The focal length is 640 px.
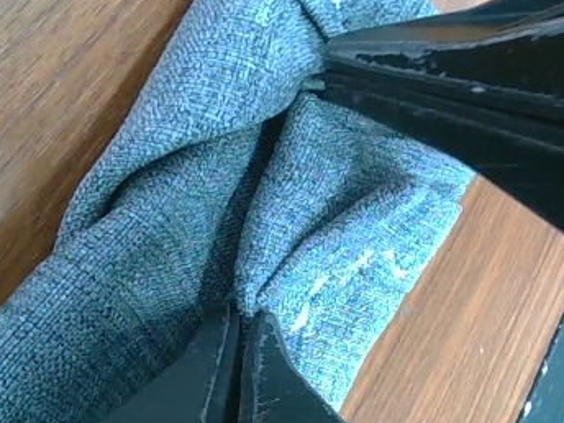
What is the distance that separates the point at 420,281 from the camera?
22.8cm

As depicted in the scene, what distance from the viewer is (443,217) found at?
0.537 ft

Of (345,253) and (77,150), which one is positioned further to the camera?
(345,253)

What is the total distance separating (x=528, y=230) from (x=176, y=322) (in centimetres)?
21.3

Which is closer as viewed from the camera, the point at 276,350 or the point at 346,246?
the point at 276,350

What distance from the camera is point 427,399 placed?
246 mm

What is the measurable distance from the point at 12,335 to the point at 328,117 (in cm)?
7.6

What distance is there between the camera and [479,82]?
0.326 ft

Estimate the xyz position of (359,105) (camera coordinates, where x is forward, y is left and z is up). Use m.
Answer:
(0.126, -0.015, 0.021)

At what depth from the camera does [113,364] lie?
11.8 centimetres

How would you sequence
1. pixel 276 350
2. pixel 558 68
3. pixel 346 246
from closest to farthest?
pixel 558 68 → pixel 276 350 → pixel 346 246

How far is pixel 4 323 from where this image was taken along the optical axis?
0.352 ft

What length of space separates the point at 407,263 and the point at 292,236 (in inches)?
1.54

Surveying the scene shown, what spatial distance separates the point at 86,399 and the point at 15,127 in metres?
0.051

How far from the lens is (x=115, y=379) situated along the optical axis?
119 millimetres

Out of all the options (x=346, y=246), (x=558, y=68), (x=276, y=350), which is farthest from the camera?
(x=346, y=246)

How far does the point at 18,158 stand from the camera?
116 millimetres

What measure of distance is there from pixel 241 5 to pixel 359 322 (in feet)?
0.275

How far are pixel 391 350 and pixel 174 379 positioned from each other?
0.136 m

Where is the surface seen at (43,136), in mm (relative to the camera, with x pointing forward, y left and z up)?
(119, 45, 14)

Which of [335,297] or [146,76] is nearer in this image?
[146,76]

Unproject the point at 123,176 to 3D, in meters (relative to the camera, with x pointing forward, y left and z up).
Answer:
(0.118, 0.029, 0.006)

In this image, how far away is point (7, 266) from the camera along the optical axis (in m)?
0.118
